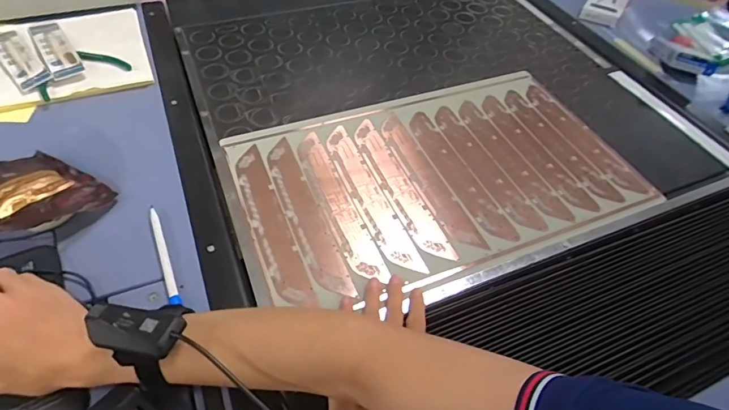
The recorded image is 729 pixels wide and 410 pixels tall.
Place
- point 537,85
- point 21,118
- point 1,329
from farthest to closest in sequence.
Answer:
point 537,85, point 21,118, point 1,329

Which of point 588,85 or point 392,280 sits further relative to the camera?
point 588,85

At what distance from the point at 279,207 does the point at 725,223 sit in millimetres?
570

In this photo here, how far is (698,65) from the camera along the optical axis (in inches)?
30.74

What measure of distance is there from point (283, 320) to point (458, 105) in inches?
17.86

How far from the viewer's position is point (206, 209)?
1.720 feet

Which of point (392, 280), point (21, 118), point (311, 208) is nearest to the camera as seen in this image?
point (392, 280)

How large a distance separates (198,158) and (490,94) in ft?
1.46

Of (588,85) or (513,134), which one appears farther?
(588,85)

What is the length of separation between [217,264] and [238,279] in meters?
0.03

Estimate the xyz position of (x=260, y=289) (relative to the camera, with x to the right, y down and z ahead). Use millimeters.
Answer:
(-109, 89, 462)

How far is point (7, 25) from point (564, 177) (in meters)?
0.90

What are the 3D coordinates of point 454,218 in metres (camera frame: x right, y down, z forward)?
(0.109, 0.016, 0.533)

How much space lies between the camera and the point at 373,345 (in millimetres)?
324

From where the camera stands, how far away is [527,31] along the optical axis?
0.81 m

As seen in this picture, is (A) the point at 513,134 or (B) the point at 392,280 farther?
(A) the point at 513,134

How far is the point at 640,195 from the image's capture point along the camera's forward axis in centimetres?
58.5

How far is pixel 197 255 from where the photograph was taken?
0.48 meters

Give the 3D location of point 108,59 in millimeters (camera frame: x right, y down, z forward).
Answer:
(-388, -221, 667)

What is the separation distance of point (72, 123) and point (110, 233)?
8.39 inches

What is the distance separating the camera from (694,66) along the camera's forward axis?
2.549 ft

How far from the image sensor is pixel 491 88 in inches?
27.71

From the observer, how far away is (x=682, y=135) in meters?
0.68
